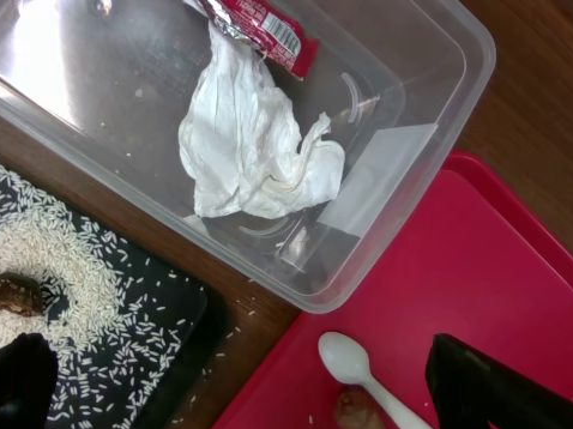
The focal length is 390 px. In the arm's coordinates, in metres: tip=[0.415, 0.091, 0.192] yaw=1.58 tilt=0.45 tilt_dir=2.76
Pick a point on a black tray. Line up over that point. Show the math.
Black tray: pixel (199, 304)
Where the gripper would land: (190, 249)
Error right in the picture ≈ 0.008 m
Error up in the picture ≈ -0.042 m
Picture right, in the arm's axes = (cos(yaw), sin(yaw)) = (cos(1.58), sin(1.58)) = (-0.009, 1.000)
Picture up, in the arm's axes = (-sin(yaw), cos(yaw)) = (-1.000, -0.009)
Move = error right · picture right + error up · picture up = 0.008 · (-0.009, 1.000) + (-0.042) · (-1.000, -0.009) = (0.042, 0.008) m
Goal = tip + move = (0.415, 0.091) + (0.042, 0.008) = (0.457, 0.099) m
Distance to move = √(0.042² + 0.008²) = 0.043 m
Lined up already (within 0.02 m)? 0.043 ≥ 0.02, so no
